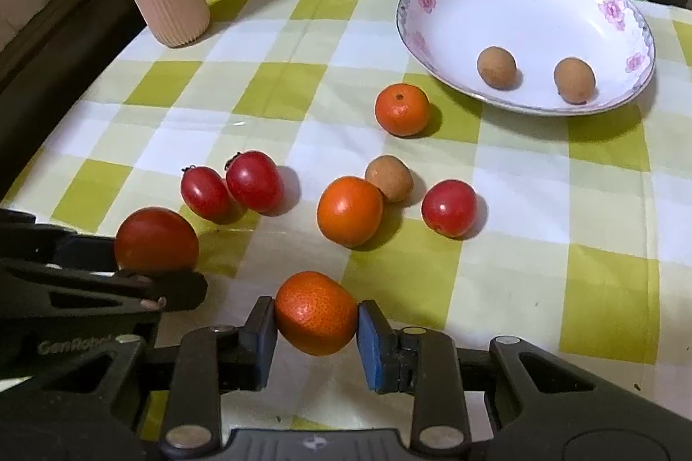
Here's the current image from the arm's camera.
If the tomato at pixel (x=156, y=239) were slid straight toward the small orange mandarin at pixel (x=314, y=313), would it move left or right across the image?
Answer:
Right
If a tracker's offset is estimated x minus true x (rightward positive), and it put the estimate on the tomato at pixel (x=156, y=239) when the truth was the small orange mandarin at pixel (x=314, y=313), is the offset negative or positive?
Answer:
Negative
